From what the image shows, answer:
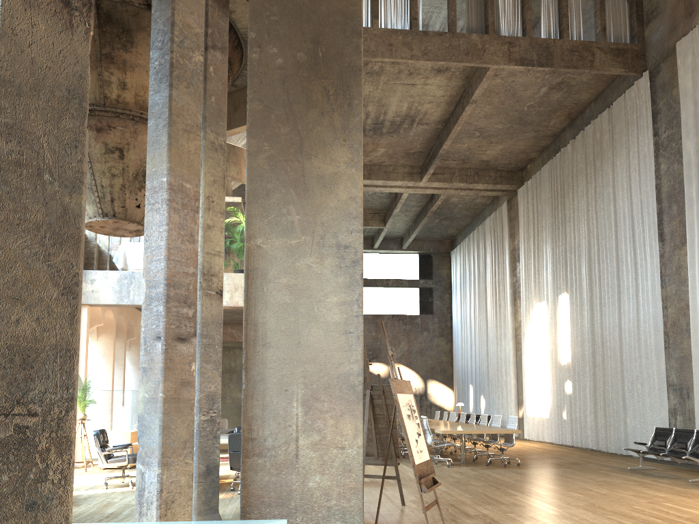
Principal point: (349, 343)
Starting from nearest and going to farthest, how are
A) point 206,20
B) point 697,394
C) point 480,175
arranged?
point 206,20, point 697,394, point 480,175

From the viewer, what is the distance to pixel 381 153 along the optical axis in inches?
768

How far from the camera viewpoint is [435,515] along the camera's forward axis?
7003mm

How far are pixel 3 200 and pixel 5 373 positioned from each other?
0.53 metres

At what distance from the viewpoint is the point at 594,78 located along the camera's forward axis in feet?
49.1

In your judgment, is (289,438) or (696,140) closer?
(289,438)

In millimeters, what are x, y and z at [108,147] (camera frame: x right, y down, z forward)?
(-3022, -2456, 7512)

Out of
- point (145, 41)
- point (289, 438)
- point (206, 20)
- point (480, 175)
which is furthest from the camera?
point (480, 175)

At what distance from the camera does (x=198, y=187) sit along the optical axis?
4.93 m

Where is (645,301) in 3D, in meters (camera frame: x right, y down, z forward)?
(6.61, -0.94, 13.41)

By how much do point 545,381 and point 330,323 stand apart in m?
14.6

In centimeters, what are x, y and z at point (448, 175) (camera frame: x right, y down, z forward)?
(340, -578, 2071)

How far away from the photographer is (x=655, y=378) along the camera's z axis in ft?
42.6

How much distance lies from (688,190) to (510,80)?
545 cm

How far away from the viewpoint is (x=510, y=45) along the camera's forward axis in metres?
13.4

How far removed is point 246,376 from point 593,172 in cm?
1350

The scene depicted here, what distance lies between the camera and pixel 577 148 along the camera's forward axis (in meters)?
16.7

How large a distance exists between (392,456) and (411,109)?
12019 mm

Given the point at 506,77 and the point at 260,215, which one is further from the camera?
the point at 506,77

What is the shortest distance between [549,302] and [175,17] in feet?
51.0

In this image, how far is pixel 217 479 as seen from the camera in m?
6.50

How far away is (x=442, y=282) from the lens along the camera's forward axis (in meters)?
30.1
